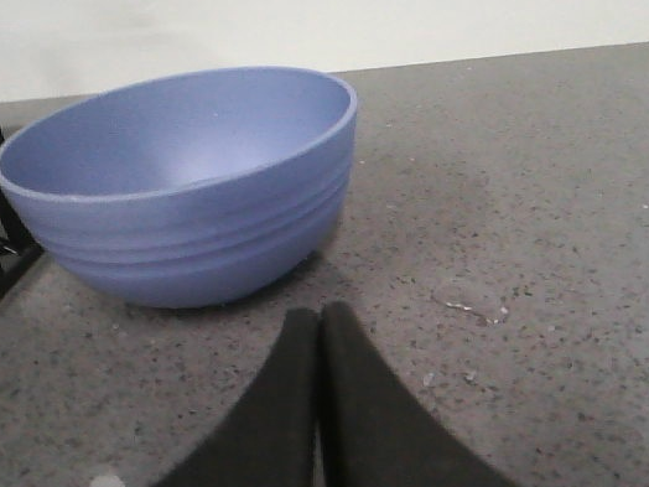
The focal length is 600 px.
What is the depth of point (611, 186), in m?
0.311
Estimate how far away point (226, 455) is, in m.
0.068
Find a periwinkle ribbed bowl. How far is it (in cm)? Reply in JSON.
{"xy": [177, 191], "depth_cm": 18.9}
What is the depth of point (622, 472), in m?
0.167
